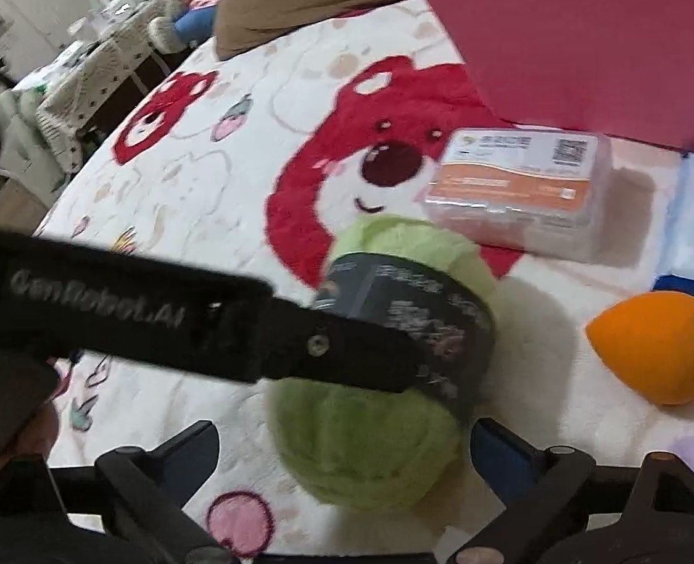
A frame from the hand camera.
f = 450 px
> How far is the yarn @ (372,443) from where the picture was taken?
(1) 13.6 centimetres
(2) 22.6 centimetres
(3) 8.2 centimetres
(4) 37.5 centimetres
(1) 13.6 centimetres
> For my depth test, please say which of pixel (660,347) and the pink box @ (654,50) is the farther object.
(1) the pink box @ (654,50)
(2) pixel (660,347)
(1) the pink box @ (654,50)
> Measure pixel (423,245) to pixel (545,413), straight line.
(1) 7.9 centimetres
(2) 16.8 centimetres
(1) 7.9 centimetres
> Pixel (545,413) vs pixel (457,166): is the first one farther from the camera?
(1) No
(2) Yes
(1) No
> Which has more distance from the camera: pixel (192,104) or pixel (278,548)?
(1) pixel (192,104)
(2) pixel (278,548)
(1) pixel (192,104)
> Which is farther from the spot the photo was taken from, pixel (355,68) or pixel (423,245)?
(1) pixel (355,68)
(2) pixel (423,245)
(1) pixel (355,68)
